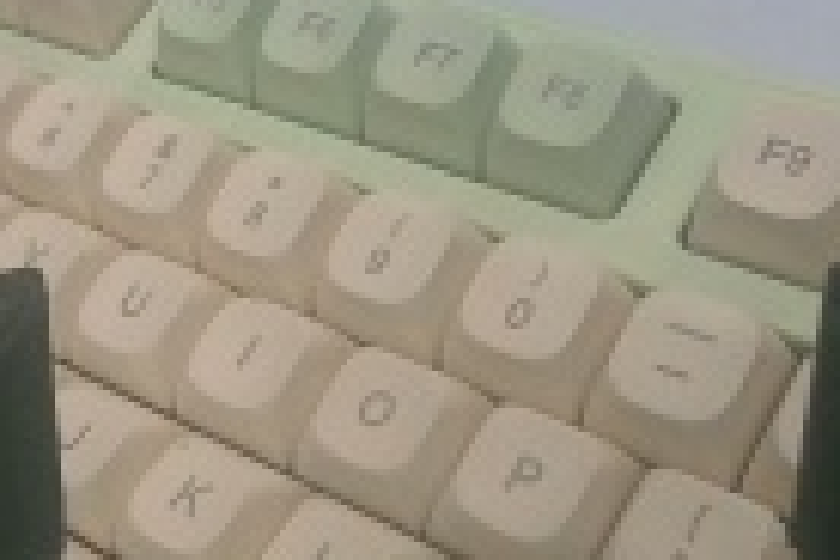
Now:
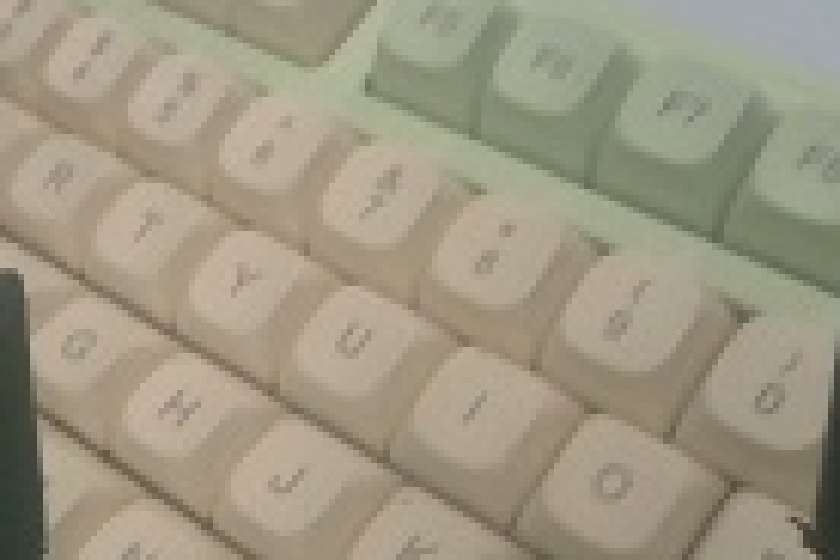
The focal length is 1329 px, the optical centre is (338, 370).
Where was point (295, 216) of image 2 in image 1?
[81, 193]
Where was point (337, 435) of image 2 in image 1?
[126, 395]
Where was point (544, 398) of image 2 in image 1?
[314, 336]
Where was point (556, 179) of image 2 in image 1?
[331, 137]
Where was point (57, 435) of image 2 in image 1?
out of view
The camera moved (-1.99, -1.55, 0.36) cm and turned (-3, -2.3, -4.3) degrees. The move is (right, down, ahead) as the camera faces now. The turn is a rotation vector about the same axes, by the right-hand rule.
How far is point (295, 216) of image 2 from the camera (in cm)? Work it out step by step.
In image 1: (81, 193)
Lens distortion: small
Without the rotation = (81, 193) rotated by (3, 2.3, 4.3) degrees = (151, 106)
Parallax in x = 151 - 295 = -144 px
Pixels from centre = 151 - 338 = -187 px
Depth = (focal length * move right - pixels from centre * move ahead) / parallax = (1329 * (-1.99) - (-187) * 0.36) / (-144) = (-2644.71 - (-67.32)) / (-144) = -2577.39 / (-144) = 17.9 cm
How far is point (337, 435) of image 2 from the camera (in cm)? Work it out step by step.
In image 1: (126, 395)
Lens distortion: small
Without the rotation = (126, 395) rotated by (3, 2.3, 4.3) degrees = (182, 312)
Parallax in x = 182 - 337 = -155 px
Pixels from centre = 182 - 338 = -156 px
Depth = (focal length * move right - pixels from centre * move ahead) / parallax = (1329 * (-1.99) - (-156) * 0.36) / (-155) = (-2644.71 - (-56.16)) / (-155) = -2588.55 / (-155) = 16.7 cm
